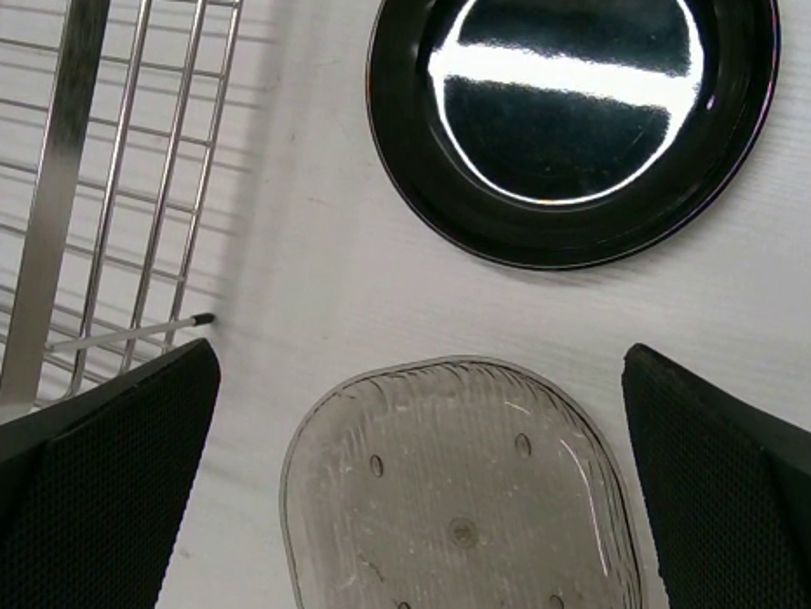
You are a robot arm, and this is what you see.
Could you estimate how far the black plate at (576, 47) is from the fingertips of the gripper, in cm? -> 15.6
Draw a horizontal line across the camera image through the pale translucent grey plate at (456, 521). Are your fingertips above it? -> yes
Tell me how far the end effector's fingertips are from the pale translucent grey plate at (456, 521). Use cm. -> 15.3
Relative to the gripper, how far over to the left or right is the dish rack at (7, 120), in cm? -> 23.9 left
